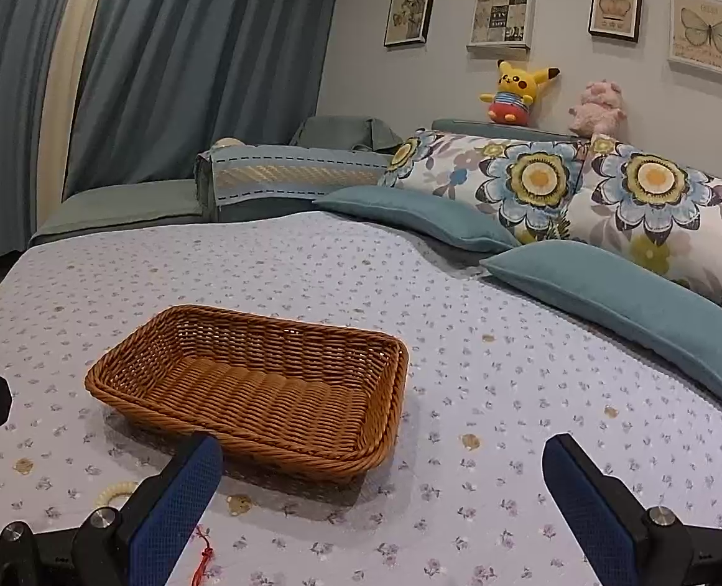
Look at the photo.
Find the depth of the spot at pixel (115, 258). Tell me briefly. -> About 724 mm from the camera.
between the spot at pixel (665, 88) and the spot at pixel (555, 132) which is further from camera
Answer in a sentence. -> I think the spot at pixel (555, 132).
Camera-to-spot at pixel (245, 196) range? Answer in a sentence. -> I'd say 1166 mm.
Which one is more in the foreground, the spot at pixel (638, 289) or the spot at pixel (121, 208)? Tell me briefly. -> Looks like the spot at pixel (638, 289).
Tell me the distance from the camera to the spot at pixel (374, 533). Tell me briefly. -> About 244 mm from the camera.
